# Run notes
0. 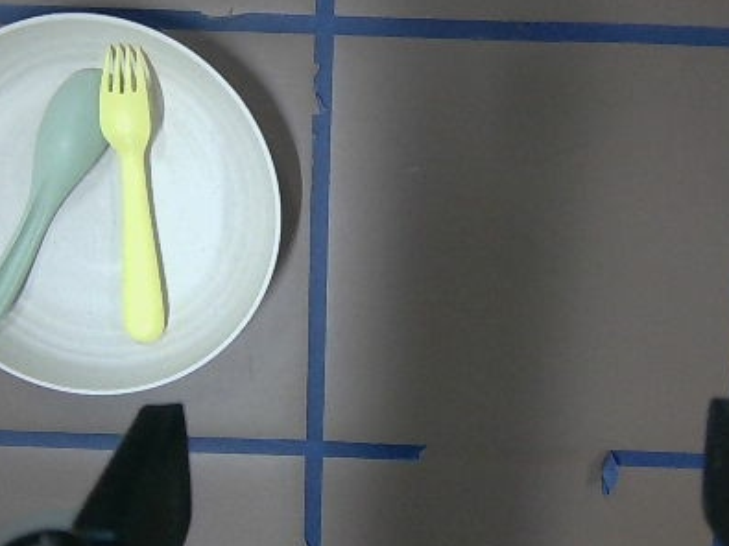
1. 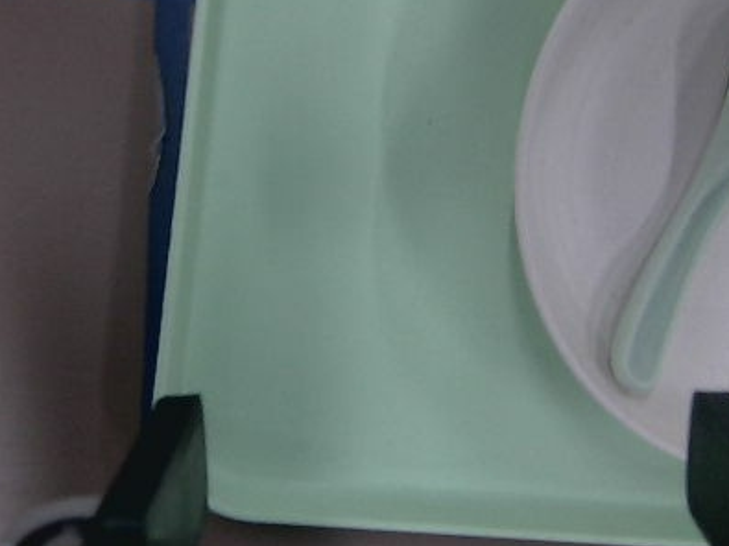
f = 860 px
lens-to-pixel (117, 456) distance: 272 millimetres
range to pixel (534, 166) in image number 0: 457 millimetres
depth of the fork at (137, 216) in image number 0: 458 millimetres
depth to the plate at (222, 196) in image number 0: 464 millimetres
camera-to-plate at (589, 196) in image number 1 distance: 262 millimetres
